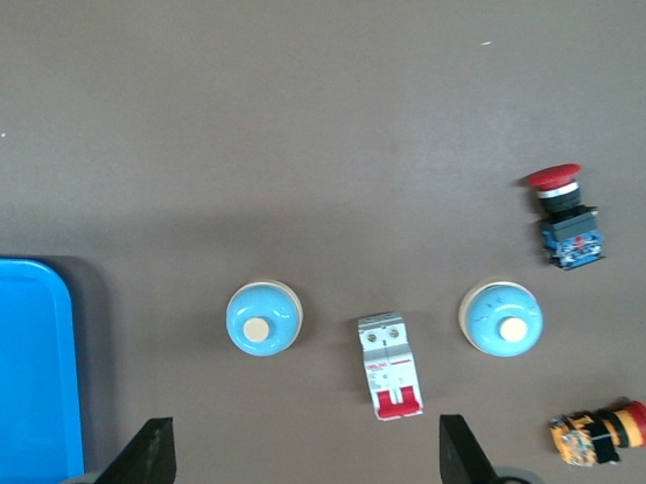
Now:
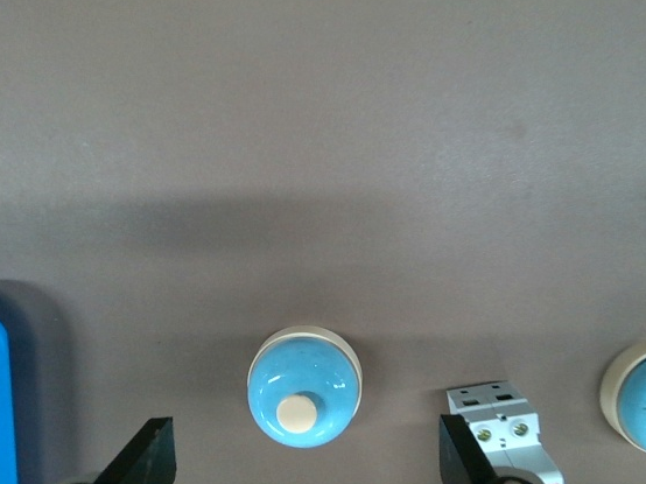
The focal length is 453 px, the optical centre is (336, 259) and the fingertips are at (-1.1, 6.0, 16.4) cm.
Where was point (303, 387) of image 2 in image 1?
[261, 314]
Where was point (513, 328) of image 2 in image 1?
[399, 276]
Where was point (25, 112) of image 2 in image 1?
[74, 144]
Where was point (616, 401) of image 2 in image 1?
[465, 319]
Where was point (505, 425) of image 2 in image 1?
[385, 331]
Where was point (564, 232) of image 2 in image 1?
[427, 212]
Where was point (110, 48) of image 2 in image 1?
[131, 101]
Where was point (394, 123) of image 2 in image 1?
[315, 145]
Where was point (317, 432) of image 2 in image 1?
[270, 343]
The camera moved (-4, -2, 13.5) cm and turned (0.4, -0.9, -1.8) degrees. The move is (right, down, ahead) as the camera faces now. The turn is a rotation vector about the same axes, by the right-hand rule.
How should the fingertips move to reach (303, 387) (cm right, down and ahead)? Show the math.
In image 1: (261, 314)
Lens distortion: small
With the camera's turn undone = (261, 314) rotated by (-0.4, 0.9, 1.8) degrees = (266, 315)
Parallax in y = 315 - 387 = -72 px
Pixels from centre = 315 - 259 = 56 px
Depth = (focal length × move down - pixels from centre × move ahead) / parallax = (453 × (-2) - 56 × 13.5) / (-72) = (-906 - 756) / (-72) = -1662 / (-72) = 23.1 cm
Right of the camera = (x - centre x) × depth / focal length = (303 - 336) × 23.1 / 453 = -1.7 cm
Down from the camera = (y - centre y) × depth / focal length = (387 - 259) × 23.1 / 453 = 6.5 cm
Offset = (right, down, depth) - fingertips = (-1.7, 6.5, 23.1) - (-1.1, 6.0, 16.4) = (-0.6, 0.5, 6.7) cm
Would the fingertips close on that exact spot? no
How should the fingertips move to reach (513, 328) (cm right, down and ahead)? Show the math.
In image 1: (399, 276)
Lens distortion: small
With the camera's turn undone = (399, 276) rotated by (-0.4, 0.9, 1.8) degrees = (406, 281)
Parallax in x = 406 - 513 = -107 px
Pixels from centre = 406 - 336 = 70 px
Depth = (focal length × move right - pixels from centre × move ahead) / parallax = (453 × (-4) - 70 × 13.5) / (-107) = (-1812 - 945) / (-107) = -2757 / (-107) = 25.8 cm
Right of the camera = (x - centre x) × depth / focal length = (513 - 336) × 25.8 / 453 = 10.1 cm
Down from the camera = (y - centre y) × depth / focal length = (328 - 259) × 25.8 / 453 = 3.9 cm
Offset = (right, down, depth) - fingertips = (10.1, 3.9, 25.8) - (-1.1, 6.0, 16.4) = (11.2, -2.1, 9.4) cm
Would the fingertips close on that exact spot? no
